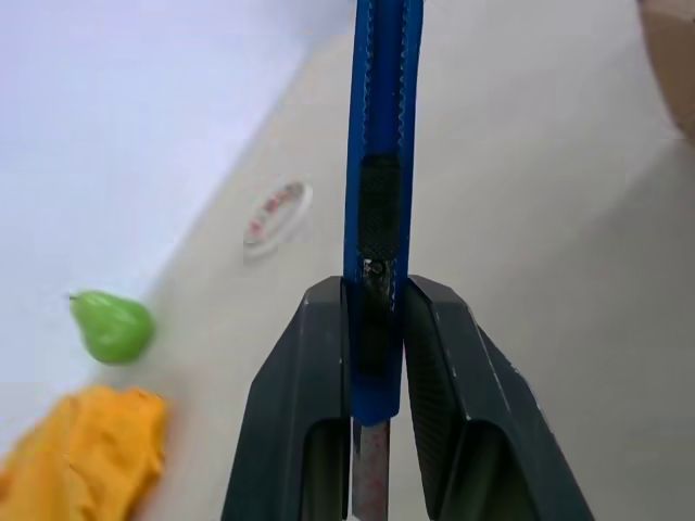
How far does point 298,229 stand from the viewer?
39.6 centimetres

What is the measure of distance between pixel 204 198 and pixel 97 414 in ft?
1.321

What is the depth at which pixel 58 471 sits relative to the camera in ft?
1.013

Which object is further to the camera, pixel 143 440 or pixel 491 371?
pixel 143 440

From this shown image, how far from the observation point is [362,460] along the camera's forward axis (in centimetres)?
9.8

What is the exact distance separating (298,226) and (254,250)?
0.063 m

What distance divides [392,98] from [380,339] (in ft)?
0.156

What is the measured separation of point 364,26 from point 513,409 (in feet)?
0.234

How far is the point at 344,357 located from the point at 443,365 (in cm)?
1.5

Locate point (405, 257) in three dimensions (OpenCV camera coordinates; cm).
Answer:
(1.2, -0.1, 8.6)

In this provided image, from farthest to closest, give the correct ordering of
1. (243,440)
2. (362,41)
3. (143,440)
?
(143,440), (362,41), (243,440)

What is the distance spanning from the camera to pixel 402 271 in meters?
0.087

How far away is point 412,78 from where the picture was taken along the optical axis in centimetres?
8.1

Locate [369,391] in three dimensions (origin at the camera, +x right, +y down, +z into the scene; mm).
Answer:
(5, 27, 91)

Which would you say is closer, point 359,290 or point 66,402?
point 359,290

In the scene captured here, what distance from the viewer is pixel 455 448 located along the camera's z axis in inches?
2.38

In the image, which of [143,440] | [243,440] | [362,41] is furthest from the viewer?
[143,440]

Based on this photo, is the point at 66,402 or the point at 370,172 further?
the point at 66,402

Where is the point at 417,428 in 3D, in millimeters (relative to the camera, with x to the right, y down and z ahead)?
(13, 31, 79)

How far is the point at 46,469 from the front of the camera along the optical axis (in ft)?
1.019

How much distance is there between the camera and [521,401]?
6.1cm

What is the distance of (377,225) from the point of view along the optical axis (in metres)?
0.084

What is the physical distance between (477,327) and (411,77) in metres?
0.048
